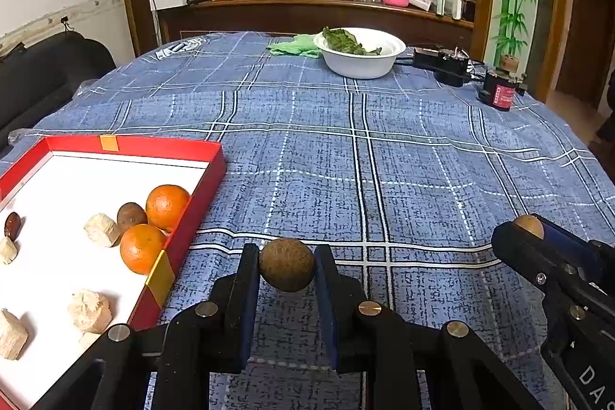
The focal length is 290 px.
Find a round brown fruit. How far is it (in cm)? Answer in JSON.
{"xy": [287, 265], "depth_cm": 10.5}
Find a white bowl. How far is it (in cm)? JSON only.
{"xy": [361, 65], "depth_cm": 38.9}
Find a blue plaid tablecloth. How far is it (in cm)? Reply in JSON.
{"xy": [420, 166], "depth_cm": 25.2}
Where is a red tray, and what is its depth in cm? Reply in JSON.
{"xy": [211, 171], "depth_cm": 22.0}
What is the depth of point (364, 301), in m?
0.082
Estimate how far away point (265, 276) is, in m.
0.107
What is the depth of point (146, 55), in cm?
58.9
